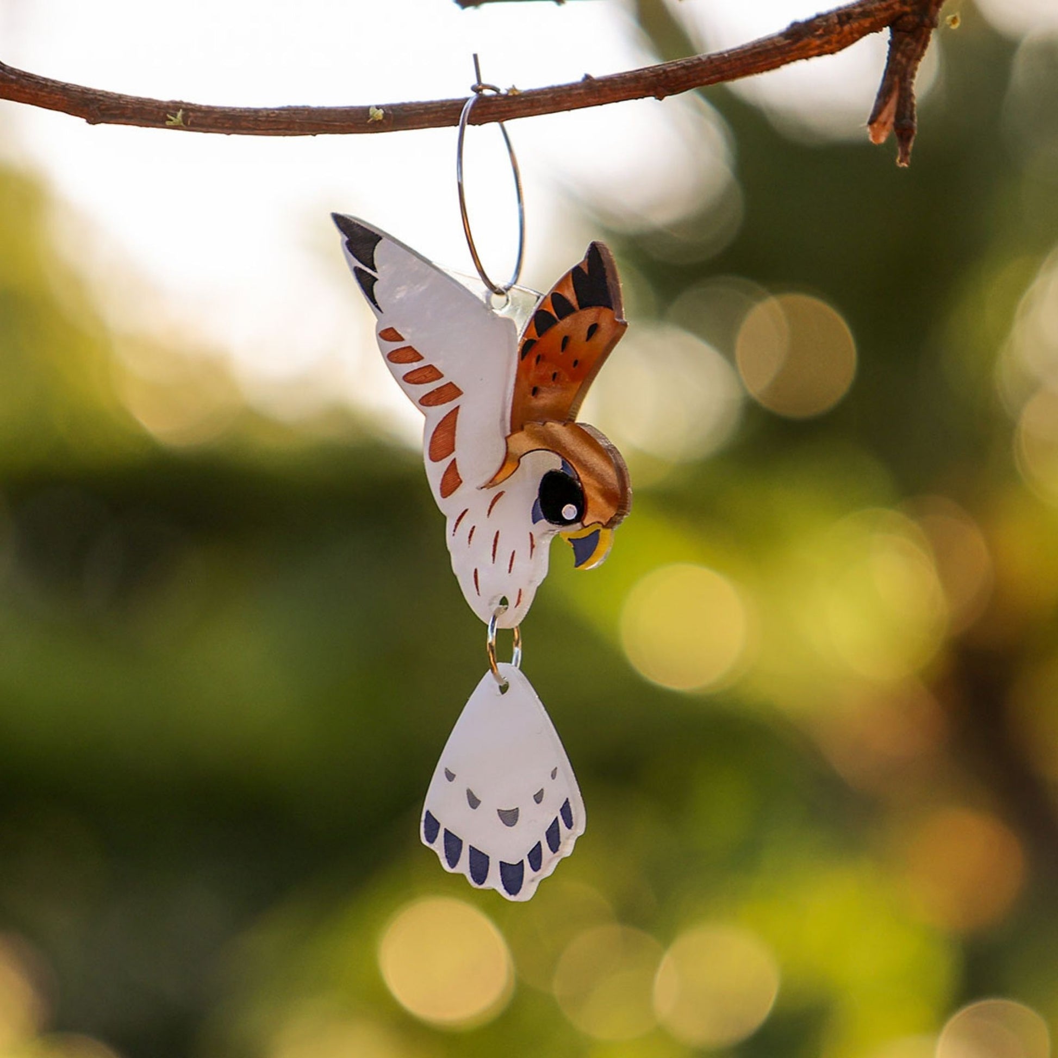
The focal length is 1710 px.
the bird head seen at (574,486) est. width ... 10 mm.
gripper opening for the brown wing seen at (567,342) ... 8 mm.
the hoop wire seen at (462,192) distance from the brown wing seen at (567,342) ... 20 mm.
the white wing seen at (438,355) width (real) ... 13 mm.
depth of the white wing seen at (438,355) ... 175 mm.
